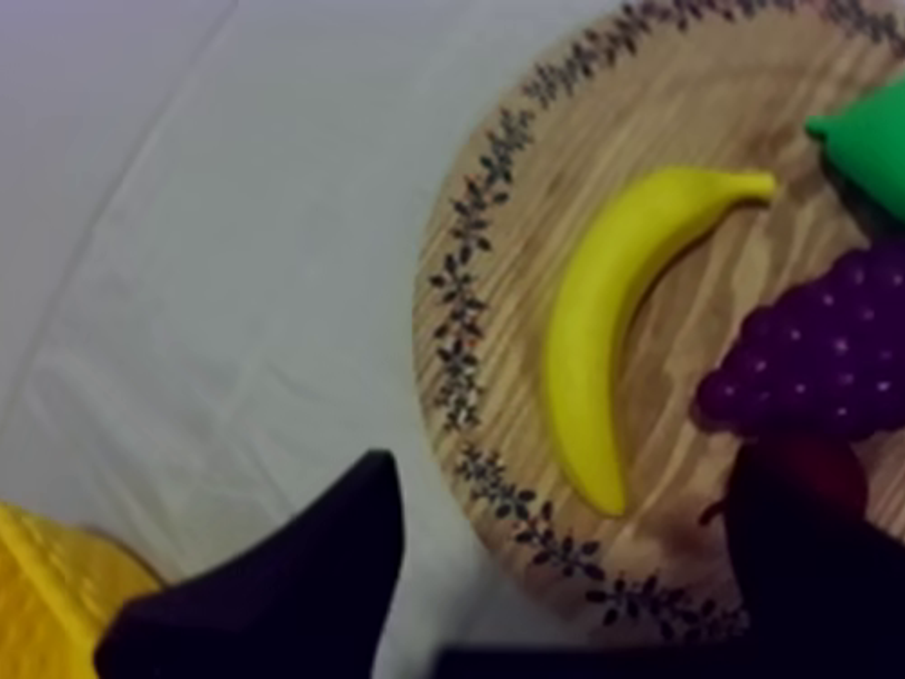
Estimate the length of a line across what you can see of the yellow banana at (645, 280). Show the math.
Physical span ≈ 13.7 cm
Opposite edges: (560, 462), (699, 168)
Span in the image = √((699 - 560)² + (462 - 168)²) = 325 px
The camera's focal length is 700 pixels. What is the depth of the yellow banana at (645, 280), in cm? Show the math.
Distance = focal length × physical span / span in the image = 700 × 13.7 / 325 = 29.5 cm
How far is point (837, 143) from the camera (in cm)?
27.9
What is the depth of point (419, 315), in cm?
32.4
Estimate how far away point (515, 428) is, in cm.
30.3
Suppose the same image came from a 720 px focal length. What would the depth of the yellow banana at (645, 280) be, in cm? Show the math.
Distance = focal length × physical span / span in the image = 720 × 13.7 / 325 = 30.4 cm
